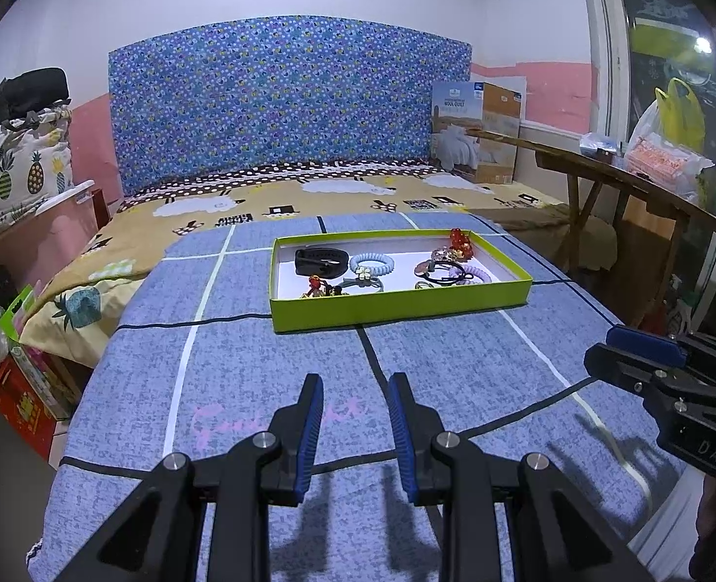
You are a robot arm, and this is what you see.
I'm trying to tell which is farther from the camera, the point at column 474, row 84 or the shallow green tray at column 398, row 304.
1. the point at column 474, row 84
2. the shallow green tray at column 398, row 304
1.
Estimate the camera's range to the blue patterned headboard at column 289, row 104.
1. 263.2 cm
2. 124.2 cm
2.
Can you tell me whether the point at column 512, row 403 or the cardboard box at column 499, row 112 is closer to the camera?
1. the cardboard box at column 499, row 112
2. the point at column 512, row 403
2.
What's the distance from my viewpoint to the point at column 385, row 169?
1. 64.0 cm
2. 139.8 cm
3. 305.4 cm
2.
Quick one: depth of the point at column 424, row 391?
1. 37.6 cm
2. 20.8 cm
3. 67.9 cm
4. 11.6 cm
2.
